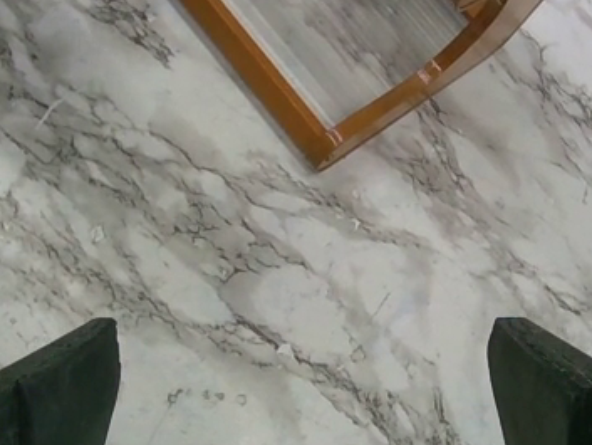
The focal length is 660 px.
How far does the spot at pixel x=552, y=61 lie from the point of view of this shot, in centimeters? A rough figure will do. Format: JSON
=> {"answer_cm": 49}
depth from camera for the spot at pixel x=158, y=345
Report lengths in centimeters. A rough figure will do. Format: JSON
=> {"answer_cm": 36}
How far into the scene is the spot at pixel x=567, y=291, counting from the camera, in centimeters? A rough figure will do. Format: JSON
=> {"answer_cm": 43}
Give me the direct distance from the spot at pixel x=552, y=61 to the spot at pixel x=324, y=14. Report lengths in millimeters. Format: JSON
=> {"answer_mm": 180}
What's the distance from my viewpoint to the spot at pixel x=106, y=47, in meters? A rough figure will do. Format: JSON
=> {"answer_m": 0.41}
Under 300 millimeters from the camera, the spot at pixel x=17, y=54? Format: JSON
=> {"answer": false}
